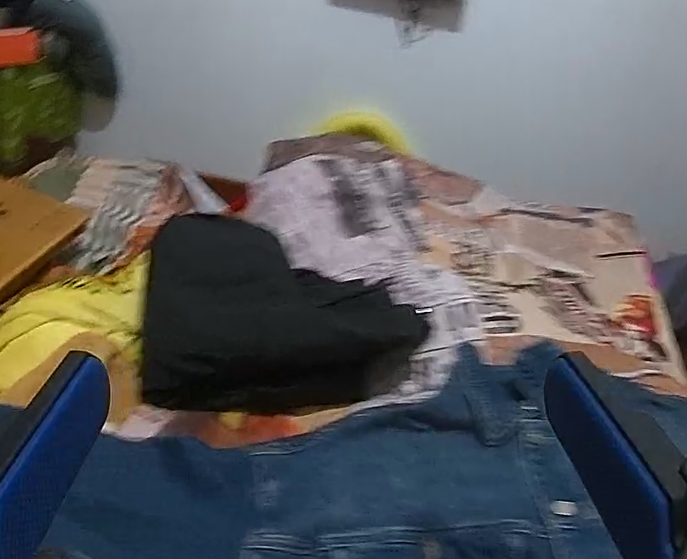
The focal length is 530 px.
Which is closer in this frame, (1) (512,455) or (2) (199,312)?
(1) (512,455)

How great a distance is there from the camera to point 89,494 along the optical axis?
0.344 m

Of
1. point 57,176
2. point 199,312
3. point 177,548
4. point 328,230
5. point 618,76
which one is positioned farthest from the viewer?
point 618,76

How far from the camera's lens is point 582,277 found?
84.7 centimetres

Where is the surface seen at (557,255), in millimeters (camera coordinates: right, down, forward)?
(373, -35, 864)

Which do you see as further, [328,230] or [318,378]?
[328,230]

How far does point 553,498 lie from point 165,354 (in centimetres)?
36.4

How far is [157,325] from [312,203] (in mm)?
342

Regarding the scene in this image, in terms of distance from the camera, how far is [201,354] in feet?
1.538

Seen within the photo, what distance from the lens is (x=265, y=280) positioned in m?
0.578

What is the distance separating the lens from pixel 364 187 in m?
0.831

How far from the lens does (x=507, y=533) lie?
0.326 meters

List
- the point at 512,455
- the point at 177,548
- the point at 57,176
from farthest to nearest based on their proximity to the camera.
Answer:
the point at 57,176 > the point at 512,455 > the point at 177,548

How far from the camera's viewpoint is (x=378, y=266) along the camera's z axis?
717 mm

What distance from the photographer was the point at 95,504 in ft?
1.111

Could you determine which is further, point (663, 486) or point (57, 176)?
point (57, 176)

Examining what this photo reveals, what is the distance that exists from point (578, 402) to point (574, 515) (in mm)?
312

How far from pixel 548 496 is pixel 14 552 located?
0.396 metres

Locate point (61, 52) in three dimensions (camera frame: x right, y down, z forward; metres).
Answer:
(-0.871, -0.674, 1.333)

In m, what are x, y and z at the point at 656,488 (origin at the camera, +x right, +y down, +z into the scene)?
(0.052, 0.037, 0.072)

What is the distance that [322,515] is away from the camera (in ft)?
1.210

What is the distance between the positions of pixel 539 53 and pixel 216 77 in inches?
40.40

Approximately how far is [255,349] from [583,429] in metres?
0.400
